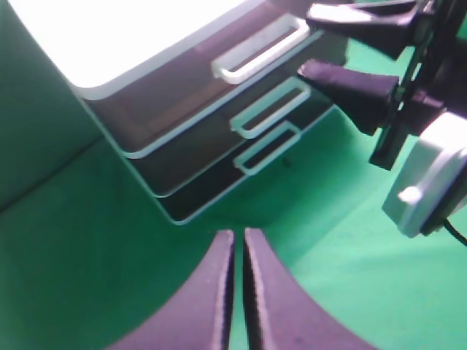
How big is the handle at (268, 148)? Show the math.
Real size ≈ 10.5 cm
Edges: (241, 169), (296, 127)
Apparent size = √((296 - 241)² + (169 - 127)²) = 69 px
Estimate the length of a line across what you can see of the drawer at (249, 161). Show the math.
Real size ≈ 4.4 cm
Edges: (239, 146), (257, 172)
Apparent size = √((257 - 239)² + (172 - 146)²) = 32 px
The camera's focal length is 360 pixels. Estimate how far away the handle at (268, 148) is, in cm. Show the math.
Distance from the camera = focal length × real size / apparent size = 360 × 10.5 / 69 = 54.8 cm
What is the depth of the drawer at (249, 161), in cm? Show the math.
Distance from the camera = focal length × real size / apparent size = 360 × 4.4 / 32 = 49.5 cm
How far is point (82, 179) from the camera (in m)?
0.607
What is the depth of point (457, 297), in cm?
43.5
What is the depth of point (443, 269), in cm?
45.4
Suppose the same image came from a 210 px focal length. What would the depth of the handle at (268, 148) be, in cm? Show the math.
Distance from the camera = focal length × real size / apparent size = 210 × 10.5 / 69 = 32.0 cm
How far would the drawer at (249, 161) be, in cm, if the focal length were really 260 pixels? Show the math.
Distance from the camera = focal length × real size / apparent size = 260 × 4.4 / 32 = 35.8 cm
